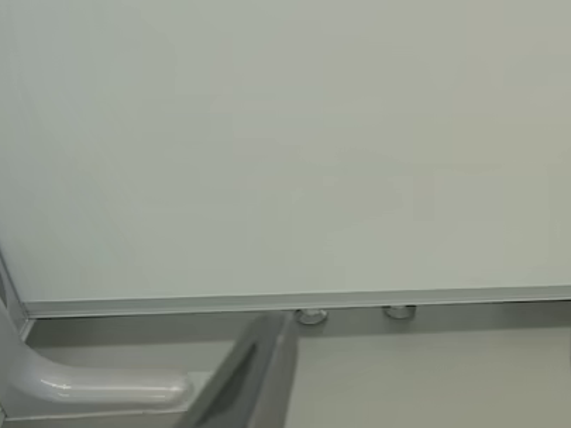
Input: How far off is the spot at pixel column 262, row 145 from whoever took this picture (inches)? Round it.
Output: about 24 in
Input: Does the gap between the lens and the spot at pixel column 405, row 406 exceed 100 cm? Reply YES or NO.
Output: NO
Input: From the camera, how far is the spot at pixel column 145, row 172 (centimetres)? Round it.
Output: about 63 cm
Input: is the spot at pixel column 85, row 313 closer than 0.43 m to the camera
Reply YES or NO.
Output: NO
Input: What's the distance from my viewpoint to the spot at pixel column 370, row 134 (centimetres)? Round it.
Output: about 61 cm
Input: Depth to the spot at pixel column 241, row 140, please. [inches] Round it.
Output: about 24 in
